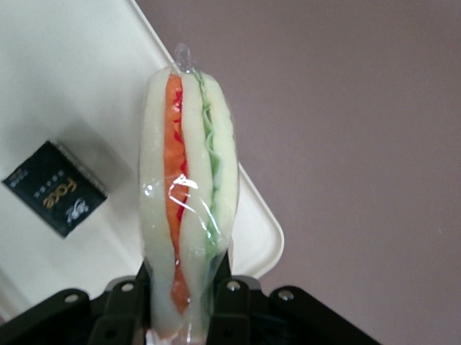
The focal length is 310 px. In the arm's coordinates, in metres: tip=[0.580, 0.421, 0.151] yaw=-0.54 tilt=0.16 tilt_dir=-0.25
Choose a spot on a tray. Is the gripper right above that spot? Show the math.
Tray: at (47, 67)
Going straight down, the gripper lands at: (190, 259)
Error right in the picture: about -0.118 m
Error up in the picture: about 0.126 m
Picture right, in the arm's axes = (cos(yaw), sin(yaw)) = (cos(-0.54), sin(-0.54)) = (0.858, -0.514)
Picture up, in the arm's axes = (-sin(yaw), cos(yaw)) = (0.514, 0.858)
Move = error right * picture right + error up * picture up = -0.118 * (0.858, -0.514) + 0.126 * (0.514, 0.858) = (-0.036, 0.169) m
New position = tip + move = (0.580, 0.421) + (-0.036, 0.169) = (0.544, 0.590) m
Distance to move = sqrt((-0.036)^2 + 0.169^2) = 0.173 m
Lined up (within 0.02 m)? 0.173 >= 0.02, so no
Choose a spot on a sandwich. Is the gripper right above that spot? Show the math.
Sandwich: at (187, 202)
Going straight down, the gripper lands at: (190, 259)
Error right in the picture: about -0.004 m
Error up in the picture: about 0.037 m
Picture right, in the arm's axes = (cos(yaw), sin(yaw)) = (cos(-0.54), sin(-0.54)) = (0.858, -0.514)
Picture up, in the arm's axes = (-sin(yaw), cos(yaw)) = (0.514, 0.858)
Move = error right * picture right + error up * picture up = -0.004 * (0.858, -0.514) + 0.037 * (0.514, 0.858) = (0.016, 0.034) m
New position = tip + move = (0.580, 0.421) + (0.016, 0.034) = (0.596, 0.455) m
Distance to move = sqrt(0.016^2 + 0.034^2) = 0.038 m
Lined up (within 0.02 m)? 0.038 >= 0.02, so no
